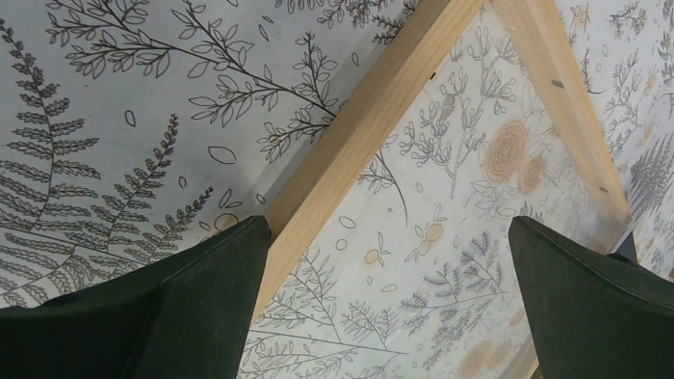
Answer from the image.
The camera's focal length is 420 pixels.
What is the depth value of the wooden rail seen at (401, 92)?
164mm from the camera.

how far left or right do the fingers have to go to be in line with the wooden rail seen at (401, 92)
Roughly 4mm right for the wooden rail seen at (401, 92).

